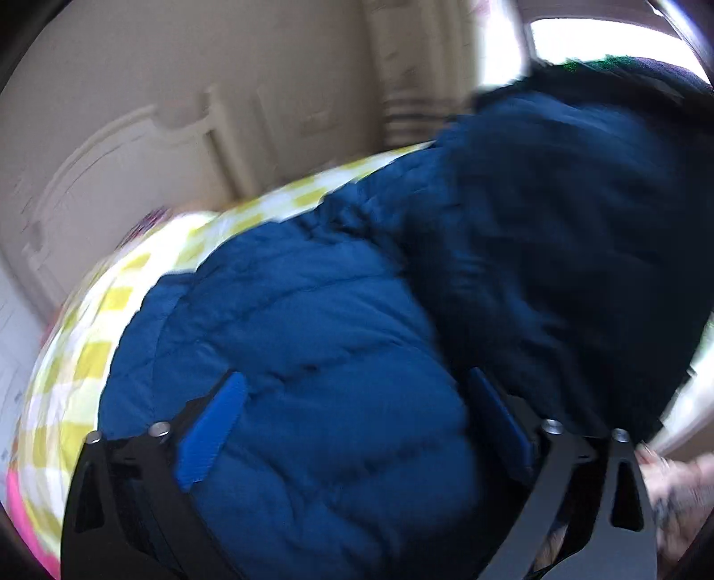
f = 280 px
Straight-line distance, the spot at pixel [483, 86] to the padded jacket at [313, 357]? 30.3 inches
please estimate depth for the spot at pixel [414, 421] 3.8 inches
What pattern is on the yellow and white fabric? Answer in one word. Checkered
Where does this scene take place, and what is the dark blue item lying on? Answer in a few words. In a bedroom, on a bed
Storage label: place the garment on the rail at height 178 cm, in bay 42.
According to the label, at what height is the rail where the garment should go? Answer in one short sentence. The rail is at a height of 178 cm.
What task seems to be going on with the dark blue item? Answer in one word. Folding
